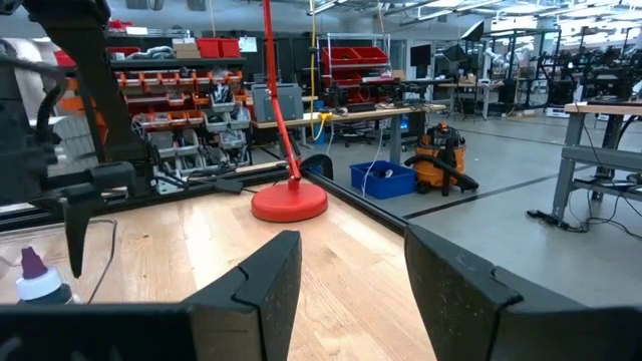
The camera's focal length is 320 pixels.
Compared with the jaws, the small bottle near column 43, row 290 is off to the left.
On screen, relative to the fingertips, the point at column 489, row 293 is lower.
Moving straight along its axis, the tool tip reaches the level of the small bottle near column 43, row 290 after 11.6 cm.
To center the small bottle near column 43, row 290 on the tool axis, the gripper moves 23.9 cm to the left and 11.8 cm down.
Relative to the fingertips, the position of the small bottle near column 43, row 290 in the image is lower.
